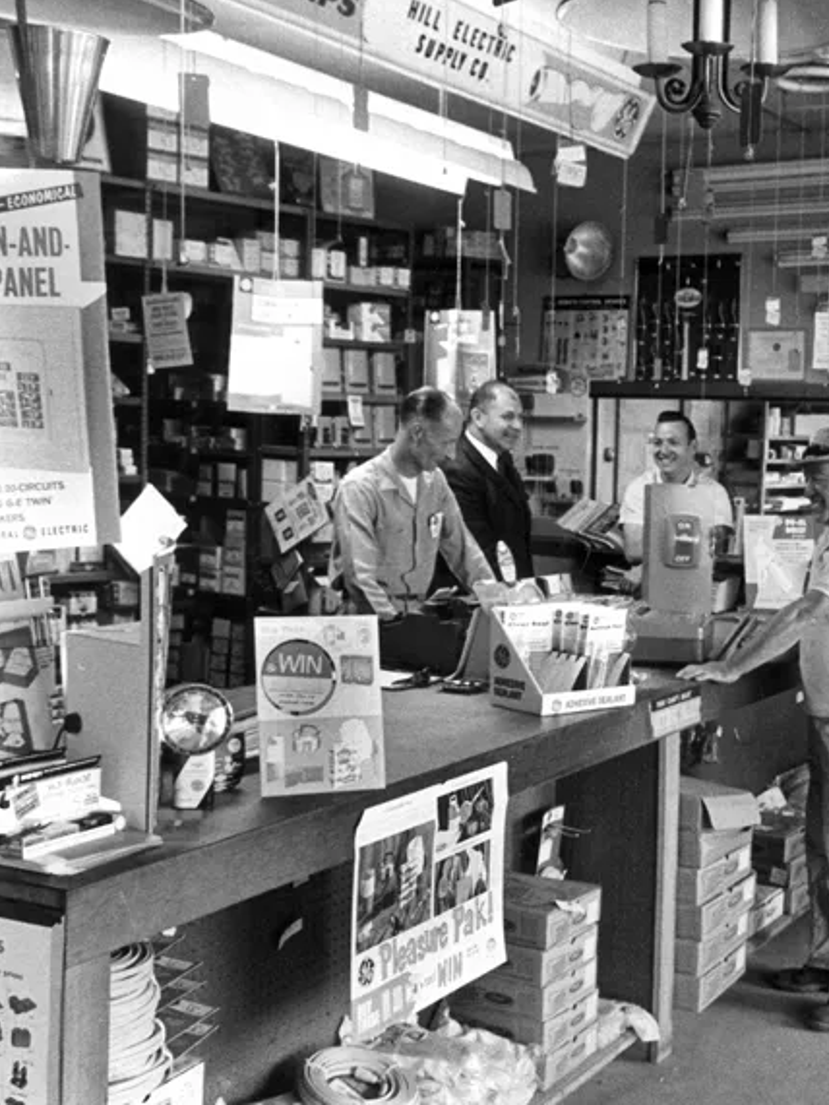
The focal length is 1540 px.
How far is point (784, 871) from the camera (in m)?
5.398
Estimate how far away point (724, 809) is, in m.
4.641
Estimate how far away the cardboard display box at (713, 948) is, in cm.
462.1
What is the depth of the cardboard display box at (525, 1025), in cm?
389.3
